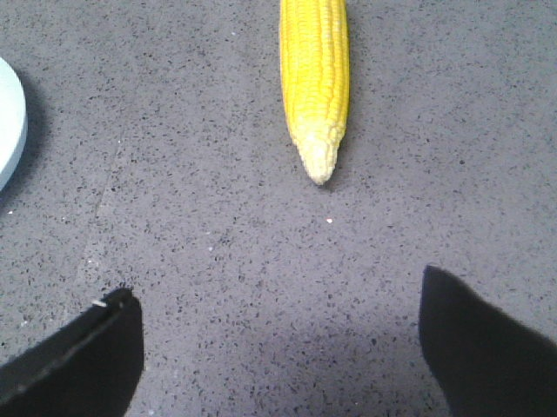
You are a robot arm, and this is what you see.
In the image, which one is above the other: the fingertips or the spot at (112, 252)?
the spot at (112, 252)
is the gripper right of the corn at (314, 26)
no
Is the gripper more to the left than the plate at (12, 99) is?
no
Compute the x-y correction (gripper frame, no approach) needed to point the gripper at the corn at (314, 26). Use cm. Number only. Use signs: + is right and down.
(2.2, -7.8)
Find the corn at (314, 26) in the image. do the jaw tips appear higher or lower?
lower
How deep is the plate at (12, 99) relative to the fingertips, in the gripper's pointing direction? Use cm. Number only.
20.8
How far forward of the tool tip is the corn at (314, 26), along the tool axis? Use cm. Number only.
21.8
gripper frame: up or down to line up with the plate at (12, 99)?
up
